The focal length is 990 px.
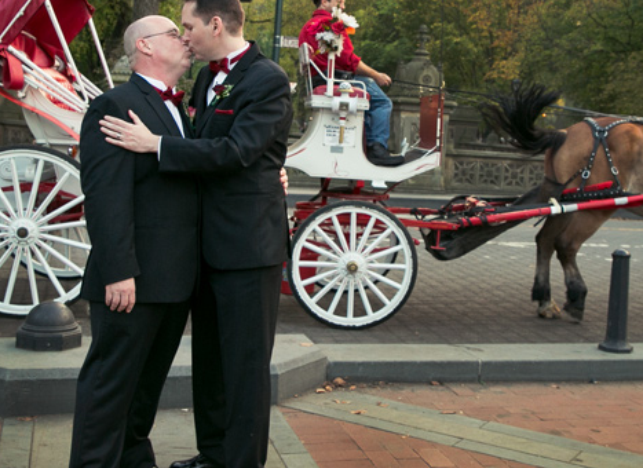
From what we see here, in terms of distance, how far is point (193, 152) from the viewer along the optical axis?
12.1 ft

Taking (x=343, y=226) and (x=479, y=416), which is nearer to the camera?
(x=479, y=416)

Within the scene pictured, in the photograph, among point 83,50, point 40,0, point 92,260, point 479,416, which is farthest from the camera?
point 83,50

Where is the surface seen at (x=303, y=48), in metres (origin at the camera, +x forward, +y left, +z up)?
(7.79, 0.14, 1.46)

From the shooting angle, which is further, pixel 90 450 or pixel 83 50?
pixel 83 50

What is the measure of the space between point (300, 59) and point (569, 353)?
10.2 feet

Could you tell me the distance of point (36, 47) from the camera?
26.2 ft

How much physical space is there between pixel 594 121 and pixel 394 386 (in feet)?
11.4

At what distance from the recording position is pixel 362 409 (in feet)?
19.1

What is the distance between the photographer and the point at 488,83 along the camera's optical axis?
2022 inches

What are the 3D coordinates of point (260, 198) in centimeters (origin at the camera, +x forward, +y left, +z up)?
(395, 24, 14)

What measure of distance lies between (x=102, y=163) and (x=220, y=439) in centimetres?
149

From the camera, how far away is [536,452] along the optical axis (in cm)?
518

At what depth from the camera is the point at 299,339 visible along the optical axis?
21.4 ft

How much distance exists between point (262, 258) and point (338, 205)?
3.67 metres

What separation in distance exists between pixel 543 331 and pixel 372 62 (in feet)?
165

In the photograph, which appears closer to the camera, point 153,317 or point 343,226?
point 153,317

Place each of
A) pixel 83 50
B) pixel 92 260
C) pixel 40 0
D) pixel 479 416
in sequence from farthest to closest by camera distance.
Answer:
pixel 83 50 > pixel 40 0 > pixel 479 416 > pixel 92 260

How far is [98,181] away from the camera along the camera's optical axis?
12.1 feet

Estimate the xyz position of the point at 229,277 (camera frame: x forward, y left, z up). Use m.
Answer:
(3.95, 0.36, -0.17)

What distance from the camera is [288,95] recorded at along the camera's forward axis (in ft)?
13.1

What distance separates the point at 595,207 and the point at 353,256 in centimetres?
220

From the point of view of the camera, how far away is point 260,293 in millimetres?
3970
